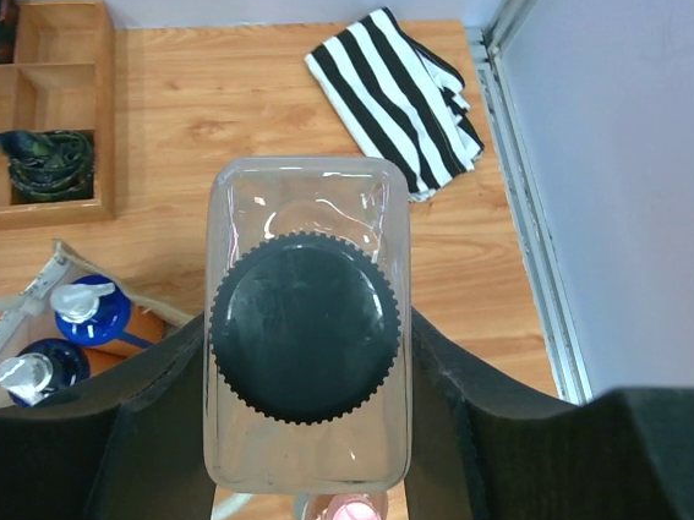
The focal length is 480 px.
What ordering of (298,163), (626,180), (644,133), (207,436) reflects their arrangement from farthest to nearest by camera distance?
(626,180)
(644,133)
(298,163)
(207,436)

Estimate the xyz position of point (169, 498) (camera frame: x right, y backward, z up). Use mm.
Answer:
(-30, -81, -41)

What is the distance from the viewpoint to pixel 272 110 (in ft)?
1.916

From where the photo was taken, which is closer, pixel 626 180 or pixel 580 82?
pixel 626 180

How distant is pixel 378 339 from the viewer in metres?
0.107

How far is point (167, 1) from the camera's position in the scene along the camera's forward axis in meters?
0.557

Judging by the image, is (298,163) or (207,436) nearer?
(207,436)

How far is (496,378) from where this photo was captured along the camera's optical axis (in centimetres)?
8.6

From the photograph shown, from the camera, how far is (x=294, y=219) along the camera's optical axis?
0.394 ft

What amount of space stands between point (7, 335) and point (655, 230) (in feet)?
1.865

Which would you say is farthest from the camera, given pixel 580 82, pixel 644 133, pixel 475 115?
pixel 475 115

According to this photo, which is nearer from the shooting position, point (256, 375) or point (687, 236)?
point (256, 375)

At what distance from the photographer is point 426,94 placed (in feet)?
1.935

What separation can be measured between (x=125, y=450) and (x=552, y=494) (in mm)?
52

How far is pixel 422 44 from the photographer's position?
2.110ft

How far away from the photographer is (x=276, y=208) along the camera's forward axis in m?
0.121

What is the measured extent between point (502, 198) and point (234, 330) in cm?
54.4

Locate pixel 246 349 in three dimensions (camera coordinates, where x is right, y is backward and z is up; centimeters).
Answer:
(-2.2, -10.6, -2.0)

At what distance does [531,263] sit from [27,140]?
0.580m

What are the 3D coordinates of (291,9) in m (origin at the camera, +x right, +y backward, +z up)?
(-0.071, -0.599, 0.323)

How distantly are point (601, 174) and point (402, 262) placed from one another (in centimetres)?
49.9

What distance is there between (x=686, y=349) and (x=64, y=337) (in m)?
0.548

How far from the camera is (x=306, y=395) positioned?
106 millimetres
